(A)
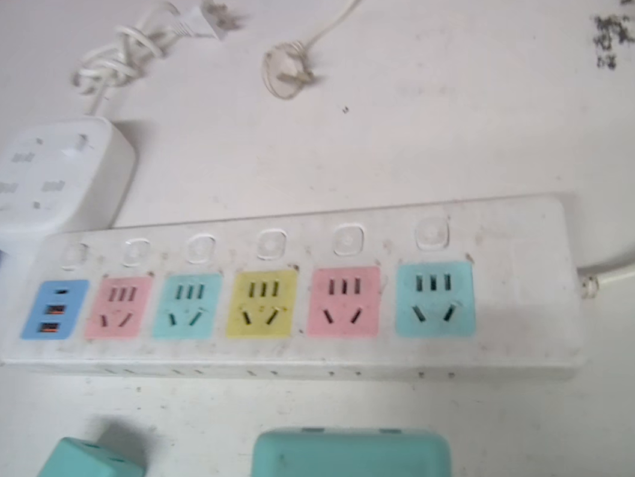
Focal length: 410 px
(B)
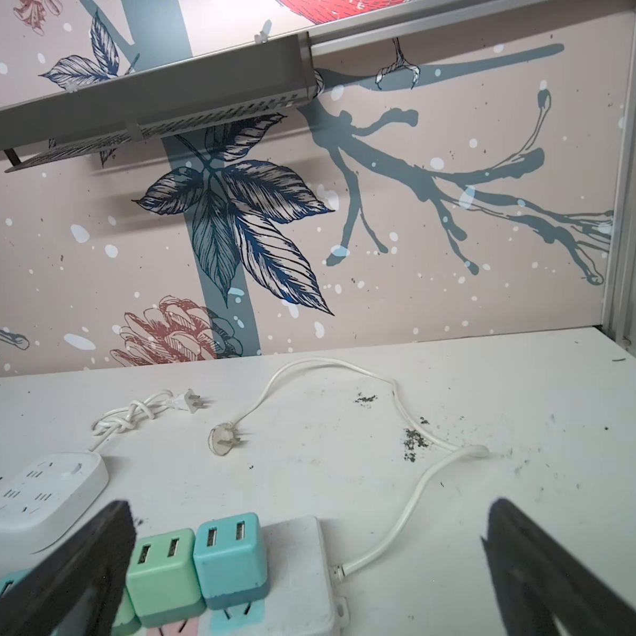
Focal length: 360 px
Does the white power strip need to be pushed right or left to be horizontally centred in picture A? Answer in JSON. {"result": "left"}
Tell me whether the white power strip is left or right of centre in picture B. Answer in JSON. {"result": "left"}
